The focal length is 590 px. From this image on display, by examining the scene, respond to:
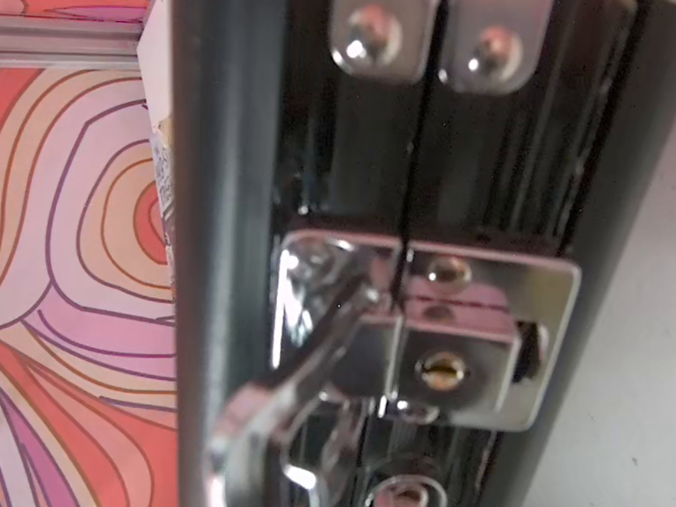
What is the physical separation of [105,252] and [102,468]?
20.5 cm

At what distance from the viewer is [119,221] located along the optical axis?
2.196 ft

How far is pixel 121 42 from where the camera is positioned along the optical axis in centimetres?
68.3

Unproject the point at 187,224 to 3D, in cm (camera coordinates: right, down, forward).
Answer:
(-2.0, -0.4, 8.4)

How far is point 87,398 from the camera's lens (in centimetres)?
62.1

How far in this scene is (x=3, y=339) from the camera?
1.955 ft

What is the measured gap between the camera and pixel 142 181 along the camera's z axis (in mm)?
689

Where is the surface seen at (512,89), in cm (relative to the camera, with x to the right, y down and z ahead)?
(2.2, -1.9, 7.3)

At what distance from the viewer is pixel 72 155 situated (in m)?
0.658

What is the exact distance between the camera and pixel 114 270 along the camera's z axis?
657 millimetres

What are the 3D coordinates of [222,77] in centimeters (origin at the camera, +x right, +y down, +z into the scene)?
(-1.3, -2.0, 7.3)

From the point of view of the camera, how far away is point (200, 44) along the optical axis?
72 millimetres

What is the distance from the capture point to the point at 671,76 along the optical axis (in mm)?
72
